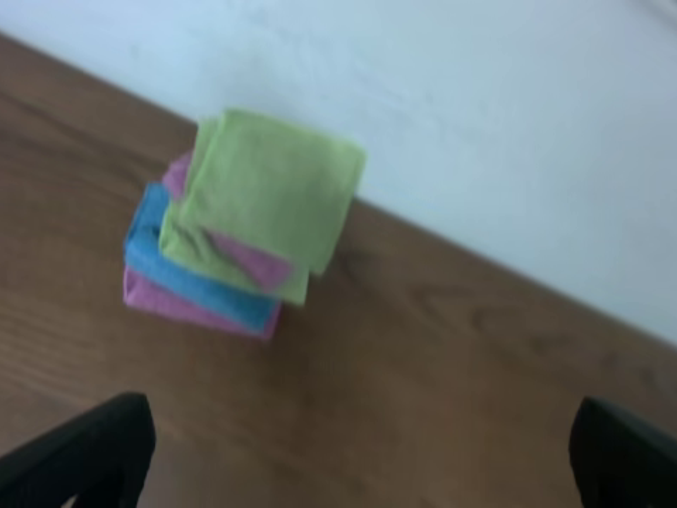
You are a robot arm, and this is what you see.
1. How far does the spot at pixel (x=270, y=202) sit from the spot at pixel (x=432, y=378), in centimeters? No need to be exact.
29
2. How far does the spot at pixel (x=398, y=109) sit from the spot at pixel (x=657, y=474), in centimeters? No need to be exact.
53
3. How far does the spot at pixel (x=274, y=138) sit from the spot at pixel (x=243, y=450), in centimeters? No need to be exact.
30
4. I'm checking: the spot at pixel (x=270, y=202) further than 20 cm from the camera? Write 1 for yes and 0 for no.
1
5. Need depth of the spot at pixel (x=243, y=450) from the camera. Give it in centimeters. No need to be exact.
44
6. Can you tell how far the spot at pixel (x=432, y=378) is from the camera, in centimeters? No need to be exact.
55
